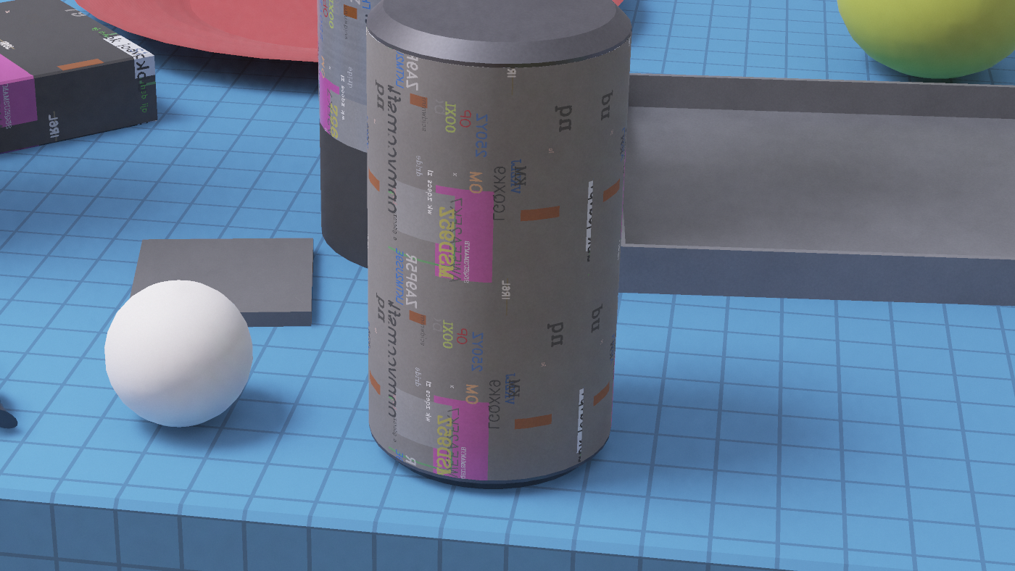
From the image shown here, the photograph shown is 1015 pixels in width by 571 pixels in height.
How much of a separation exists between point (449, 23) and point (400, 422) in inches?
4.20

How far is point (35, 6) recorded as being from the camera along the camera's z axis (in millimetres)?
804

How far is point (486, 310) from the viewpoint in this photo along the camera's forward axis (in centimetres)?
50.1

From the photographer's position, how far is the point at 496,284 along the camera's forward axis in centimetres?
49.8

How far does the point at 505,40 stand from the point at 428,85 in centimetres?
2.1

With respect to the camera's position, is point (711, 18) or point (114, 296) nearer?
point (114, 296)

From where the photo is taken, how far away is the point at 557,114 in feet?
1.583

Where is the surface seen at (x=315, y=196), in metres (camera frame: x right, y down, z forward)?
(-0.067, -0.031, 0.704)

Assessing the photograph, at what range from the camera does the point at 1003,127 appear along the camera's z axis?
2.541 feet

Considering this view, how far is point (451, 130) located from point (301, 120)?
297 millimetres

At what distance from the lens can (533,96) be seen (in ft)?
1.569

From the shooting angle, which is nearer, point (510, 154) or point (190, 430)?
point (510, 154)

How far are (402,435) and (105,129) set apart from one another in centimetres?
27.6

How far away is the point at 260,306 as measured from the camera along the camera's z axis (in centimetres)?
61.2

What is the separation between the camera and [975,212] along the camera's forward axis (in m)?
0.697

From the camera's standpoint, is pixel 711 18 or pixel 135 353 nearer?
pixel 135 353

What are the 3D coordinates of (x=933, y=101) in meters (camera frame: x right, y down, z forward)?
(0.165, -0.071, 0.781)
